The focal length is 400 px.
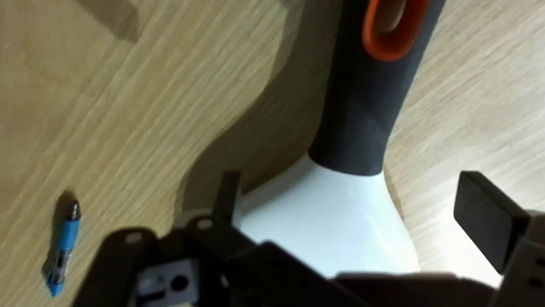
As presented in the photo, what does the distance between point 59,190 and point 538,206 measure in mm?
301

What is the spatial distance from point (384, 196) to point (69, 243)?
9.00 inches

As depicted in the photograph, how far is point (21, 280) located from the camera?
0.361m

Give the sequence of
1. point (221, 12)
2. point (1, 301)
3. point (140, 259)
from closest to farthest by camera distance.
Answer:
point (140, 259) → point (221, 12) → point (1, 301)

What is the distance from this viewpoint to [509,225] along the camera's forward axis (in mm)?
125

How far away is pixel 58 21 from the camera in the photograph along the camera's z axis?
0.653ft

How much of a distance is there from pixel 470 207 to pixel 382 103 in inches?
2.07

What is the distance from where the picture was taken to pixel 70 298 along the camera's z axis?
0.366 meters

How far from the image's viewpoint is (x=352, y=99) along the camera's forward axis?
6.65 inches

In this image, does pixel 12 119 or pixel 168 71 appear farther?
pixel 12 119

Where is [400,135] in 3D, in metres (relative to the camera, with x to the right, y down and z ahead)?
(0.068, -0.010, 0.210)

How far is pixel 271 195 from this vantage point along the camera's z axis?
223mm

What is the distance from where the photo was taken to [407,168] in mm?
221

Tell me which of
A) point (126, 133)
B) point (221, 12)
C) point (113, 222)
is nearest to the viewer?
point (221, 12)

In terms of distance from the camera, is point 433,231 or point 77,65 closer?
point 77,65

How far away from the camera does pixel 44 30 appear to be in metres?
0.203

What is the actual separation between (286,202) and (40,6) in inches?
6.28

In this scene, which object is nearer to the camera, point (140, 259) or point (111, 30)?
point (140, 259)

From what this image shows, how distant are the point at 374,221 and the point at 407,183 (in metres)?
0.031

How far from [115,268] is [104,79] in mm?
148

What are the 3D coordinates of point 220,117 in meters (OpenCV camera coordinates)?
(-0.029, -0.020, 0.220)

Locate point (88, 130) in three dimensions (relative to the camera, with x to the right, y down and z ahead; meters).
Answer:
(-0.111, -0.014, 0.240)

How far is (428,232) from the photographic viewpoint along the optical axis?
0.248 meters
